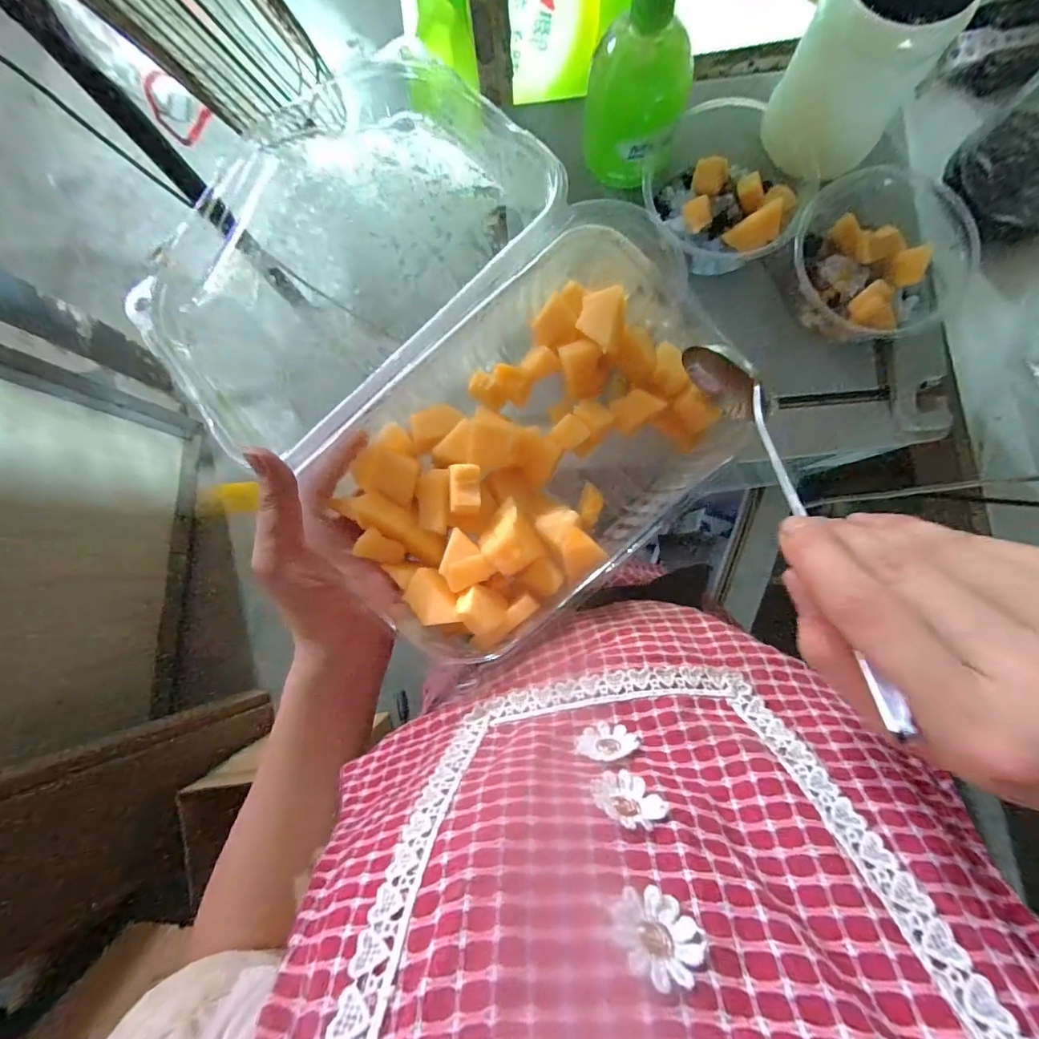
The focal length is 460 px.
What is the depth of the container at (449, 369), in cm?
29.6
